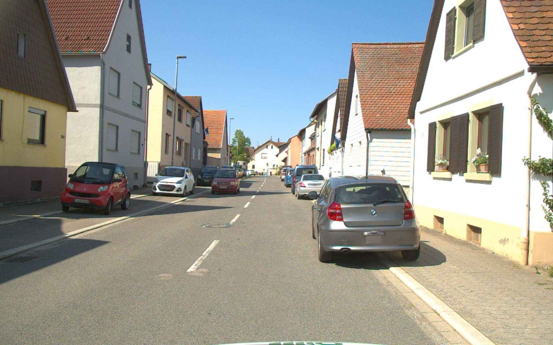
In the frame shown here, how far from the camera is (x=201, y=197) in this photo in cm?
2496

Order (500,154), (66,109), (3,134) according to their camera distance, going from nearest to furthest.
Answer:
(500,154), (3,134), (66,109)

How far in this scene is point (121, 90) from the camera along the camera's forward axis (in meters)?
25.5

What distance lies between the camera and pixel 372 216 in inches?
293

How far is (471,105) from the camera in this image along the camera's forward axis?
10417 mm

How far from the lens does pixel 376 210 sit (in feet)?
24.0

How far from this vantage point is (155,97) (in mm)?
35211

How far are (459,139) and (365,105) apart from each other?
11245 millimetres

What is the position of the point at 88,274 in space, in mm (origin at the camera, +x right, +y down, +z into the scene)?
(-2814, 1458, 6800)

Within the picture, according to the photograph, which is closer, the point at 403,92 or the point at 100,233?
the point at 100,233

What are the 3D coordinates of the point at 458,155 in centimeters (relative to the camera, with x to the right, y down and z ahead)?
(415, -32, 1087)

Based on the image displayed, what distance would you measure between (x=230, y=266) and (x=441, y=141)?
7.30 meters

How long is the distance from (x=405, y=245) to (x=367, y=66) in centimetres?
1738

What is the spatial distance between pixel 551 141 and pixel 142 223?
32.9 feet

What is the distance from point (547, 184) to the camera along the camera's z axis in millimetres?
6764

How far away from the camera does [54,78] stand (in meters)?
17.9

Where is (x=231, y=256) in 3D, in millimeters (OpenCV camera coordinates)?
(-893, 1506, 8413)

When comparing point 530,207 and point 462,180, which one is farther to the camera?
point 462,180

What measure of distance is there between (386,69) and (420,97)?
32.4 ft

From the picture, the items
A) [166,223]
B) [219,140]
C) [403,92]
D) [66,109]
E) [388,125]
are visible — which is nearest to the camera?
[166,223]

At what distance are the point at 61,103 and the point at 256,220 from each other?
9859mm

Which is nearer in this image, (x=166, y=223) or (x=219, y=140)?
(x=166, y=223)

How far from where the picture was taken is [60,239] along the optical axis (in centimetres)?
989
